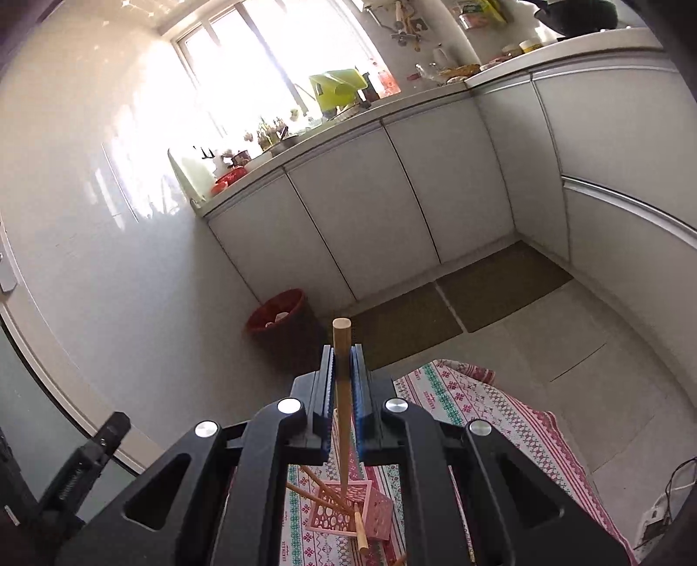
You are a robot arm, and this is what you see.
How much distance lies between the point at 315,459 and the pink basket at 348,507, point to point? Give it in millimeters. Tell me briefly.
Around 305 mm.
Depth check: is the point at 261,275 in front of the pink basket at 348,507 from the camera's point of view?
No.
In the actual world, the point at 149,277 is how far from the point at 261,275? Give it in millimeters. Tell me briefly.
I get 536 mm.
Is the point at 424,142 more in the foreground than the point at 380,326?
Yes.
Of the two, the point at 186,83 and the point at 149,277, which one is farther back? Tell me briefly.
The point at 186,83 is further.
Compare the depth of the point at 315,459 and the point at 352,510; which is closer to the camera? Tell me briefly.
The point at 315,459 is nearer.
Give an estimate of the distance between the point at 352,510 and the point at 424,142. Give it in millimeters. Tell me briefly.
The distance is about 1068 mm.
